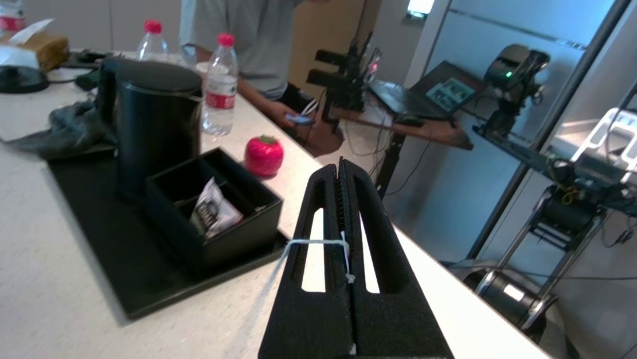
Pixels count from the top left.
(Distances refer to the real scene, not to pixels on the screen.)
Query: The point at column 318, row 147 to the point at column 462, row 275, how far?
Result: 2.6 ft
Query: The point at column 299, row 116 to the point at column 497, row 335, how far?
Result: 3.7 ft
Query: The point at column 81, row 304 to the point at column 453, row 220, how far?
Result: 5.4 ft
Query: Is the point at column 497, row 335 at a shallower depth than the point at column 81, row 304? Yes or no?
Result: no
Query: Is distance camera to the point at column 462, row 275 smaller than 7 ft? Yes or no?
Result: yes
Query: Find the distance between the point at column 299, row 116 and the camera.
Result: 4.9 ft
